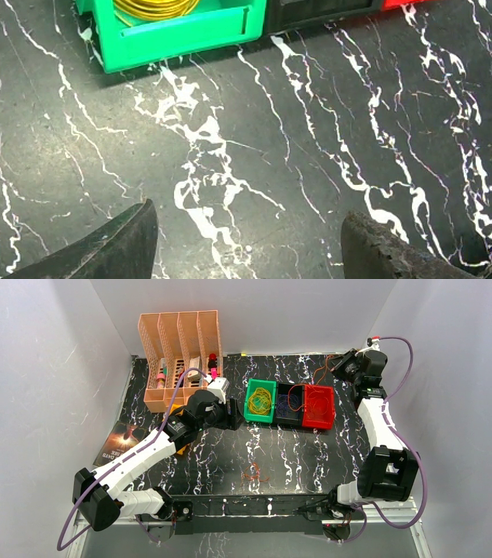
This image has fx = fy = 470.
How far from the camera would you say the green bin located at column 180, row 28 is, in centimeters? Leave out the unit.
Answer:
32.0
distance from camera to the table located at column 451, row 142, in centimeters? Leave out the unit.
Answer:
45.7
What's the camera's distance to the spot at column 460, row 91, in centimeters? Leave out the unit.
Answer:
47.2
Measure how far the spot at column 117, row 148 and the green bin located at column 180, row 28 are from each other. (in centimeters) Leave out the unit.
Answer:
9.6
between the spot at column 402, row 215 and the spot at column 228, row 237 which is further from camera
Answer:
spot at column 402, row 215
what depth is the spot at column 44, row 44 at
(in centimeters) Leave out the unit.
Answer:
32.8
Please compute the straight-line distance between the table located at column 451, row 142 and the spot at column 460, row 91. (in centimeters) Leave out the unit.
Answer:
5.5
